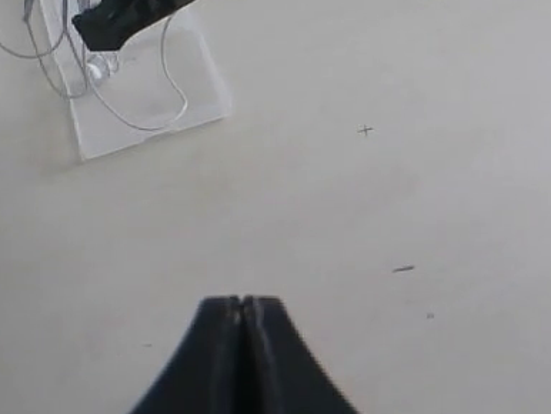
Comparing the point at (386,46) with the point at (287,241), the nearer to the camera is the point at (287,241).
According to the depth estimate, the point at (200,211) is 0.47 meters from the camera.
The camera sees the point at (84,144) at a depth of 0.49 meters.
